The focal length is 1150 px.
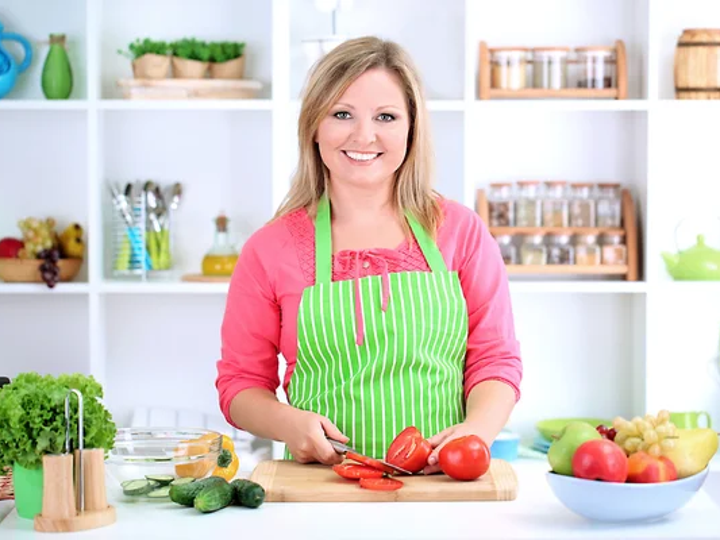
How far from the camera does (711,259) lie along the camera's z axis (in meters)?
3.64

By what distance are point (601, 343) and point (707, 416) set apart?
42 cm

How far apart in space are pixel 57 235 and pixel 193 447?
207cm

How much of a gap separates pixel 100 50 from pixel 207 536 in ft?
8.36

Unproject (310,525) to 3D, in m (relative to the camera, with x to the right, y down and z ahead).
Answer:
(-0.07, 0.37, 1.65)

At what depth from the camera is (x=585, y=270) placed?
3684 millimetres

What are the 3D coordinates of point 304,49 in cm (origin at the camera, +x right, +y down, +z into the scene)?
(-18, -71, 370)

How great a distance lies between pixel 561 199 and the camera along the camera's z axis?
12.2ft

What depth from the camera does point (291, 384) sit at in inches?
90.2

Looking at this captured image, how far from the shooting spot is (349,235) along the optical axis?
2256 millimetres

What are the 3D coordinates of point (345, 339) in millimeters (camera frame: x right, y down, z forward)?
(-28, 133, 2195)

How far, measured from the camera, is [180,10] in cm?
384

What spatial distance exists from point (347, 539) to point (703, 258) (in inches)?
93.3

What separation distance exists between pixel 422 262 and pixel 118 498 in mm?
745

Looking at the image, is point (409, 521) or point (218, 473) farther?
point (218, 473)

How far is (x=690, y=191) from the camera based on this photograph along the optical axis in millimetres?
3865

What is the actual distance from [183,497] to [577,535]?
594 millimetres

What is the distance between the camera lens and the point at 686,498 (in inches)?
64.8

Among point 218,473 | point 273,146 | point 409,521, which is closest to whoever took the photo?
point 409,521

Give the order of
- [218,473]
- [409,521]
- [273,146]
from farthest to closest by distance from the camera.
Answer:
[273,146] → [218,473] → [409,521]

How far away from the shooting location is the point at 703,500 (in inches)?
70.3

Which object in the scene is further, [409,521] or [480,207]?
[480,207]

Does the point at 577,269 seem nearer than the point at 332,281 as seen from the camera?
No
